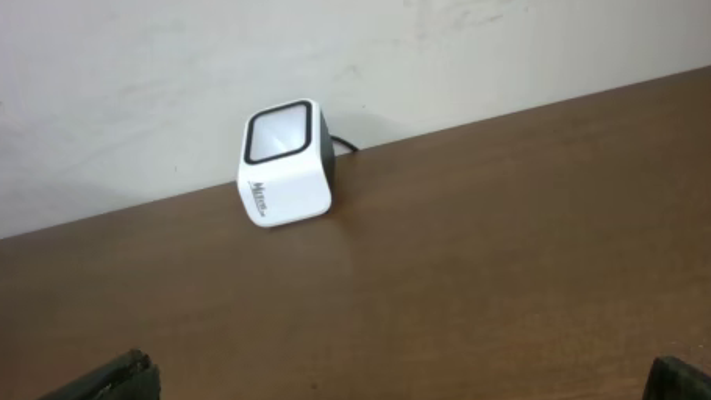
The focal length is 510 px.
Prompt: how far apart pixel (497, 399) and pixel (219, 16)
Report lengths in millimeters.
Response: 500 mm

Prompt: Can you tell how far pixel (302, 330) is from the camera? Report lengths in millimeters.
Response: 385 mm

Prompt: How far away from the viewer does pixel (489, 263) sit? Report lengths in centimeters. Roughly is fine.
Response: 38 cm

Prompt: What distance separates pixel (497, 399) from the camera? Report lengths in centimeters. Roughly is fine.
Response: 28 cm

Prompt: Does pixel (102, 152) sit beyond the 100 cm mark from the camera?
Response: no

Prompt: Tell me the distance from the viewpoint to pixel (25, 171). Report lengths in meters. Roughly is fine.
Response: 0.71 m

